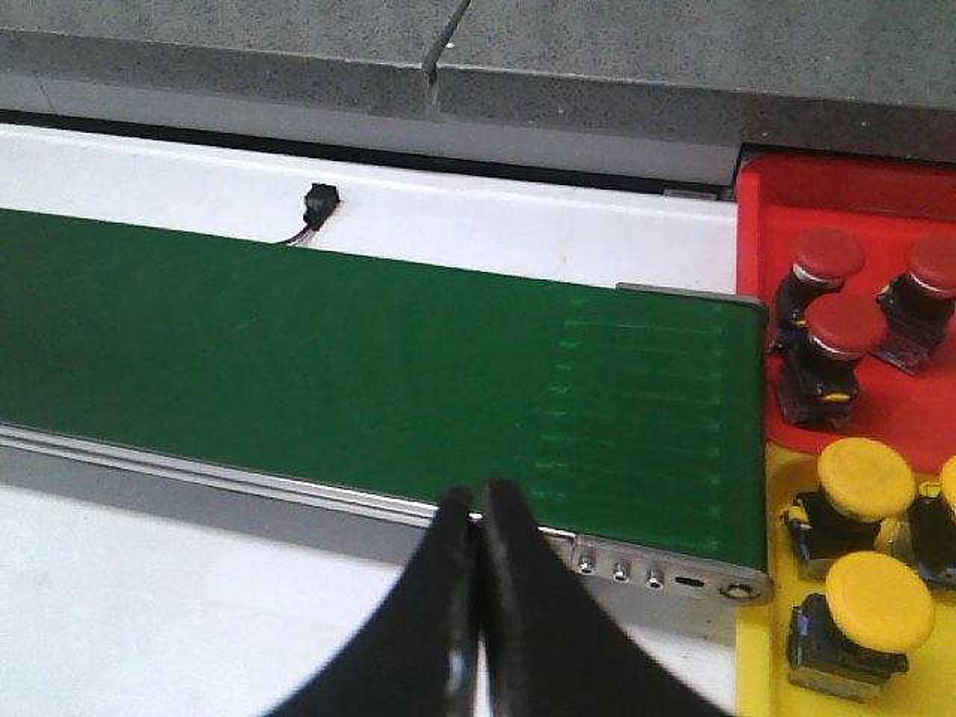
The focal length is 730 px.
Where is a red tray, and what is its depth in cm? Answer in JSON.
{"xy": [891, 202], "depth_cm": 51.7}
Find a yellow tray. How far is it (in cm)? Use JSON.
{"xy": [920, 693], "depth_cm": 32.3}
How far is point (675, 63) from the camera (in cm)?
50.2
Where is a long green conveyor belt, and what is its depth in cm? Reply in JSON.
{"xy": [404, 380], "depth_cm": 37.0}
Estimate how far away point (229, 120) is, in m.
0.620
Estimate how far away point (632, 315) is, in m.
0.389
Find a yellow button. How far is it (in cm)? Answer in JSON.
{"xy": [882, 605], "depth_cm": 27.5}
